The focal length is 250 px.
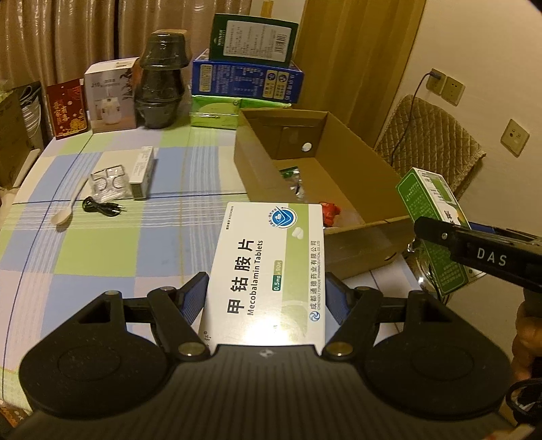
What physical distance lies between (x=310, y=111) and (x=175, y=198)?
33.8cm

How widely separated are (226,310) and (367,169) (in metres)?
0.415

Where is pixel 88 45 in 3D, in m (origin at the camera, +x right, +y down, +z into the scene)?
(-1.081, -1.037, 0.980)

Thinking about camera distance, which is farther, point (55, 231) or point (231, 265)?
point (55, 231)

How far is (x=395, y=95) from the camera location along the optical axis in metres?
0.916

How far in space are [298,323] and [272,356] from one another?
71mm

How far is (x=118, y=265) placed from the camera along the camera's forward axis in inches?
12.89

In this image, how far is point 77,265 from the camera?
30.6cm

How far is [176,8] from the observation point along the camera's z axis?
104.1 cm

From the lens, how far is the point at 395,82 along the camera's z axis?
86.5 centimetres

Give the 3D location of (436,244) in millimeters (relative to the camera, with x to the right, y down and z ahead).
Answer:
(139, 24, 172)

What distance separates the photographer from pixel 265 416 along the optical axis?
4.0 centimetres

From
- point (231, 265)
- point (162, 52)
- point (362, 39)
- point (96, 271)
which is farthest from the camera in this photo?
point (362, 39)

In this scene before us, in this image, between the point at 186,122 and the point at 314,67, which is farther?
the point at 314,67

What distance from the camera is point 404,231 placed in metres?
0.334

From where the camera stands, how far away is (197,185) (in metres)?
0.484

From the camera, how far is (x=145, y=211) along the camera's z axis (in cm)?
41.4

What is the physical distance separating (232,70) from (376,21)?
60.7 centimetres

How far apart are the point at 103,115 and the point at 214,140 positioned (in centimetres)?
32.3

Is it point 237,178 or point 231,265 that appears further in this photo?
point 237,178

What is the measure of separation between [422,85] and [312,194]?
29.39 inches

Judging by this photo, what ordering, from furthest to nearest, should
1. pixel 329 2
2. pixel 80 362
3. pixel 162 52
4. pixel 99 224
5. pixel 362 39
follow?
pixel 362 39
pixel 329 2
pixel 162 52
pixel 99 224
pixel 80 362

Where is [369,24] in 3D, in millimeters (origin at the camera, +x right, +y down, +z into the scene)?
(374, -689, 660)
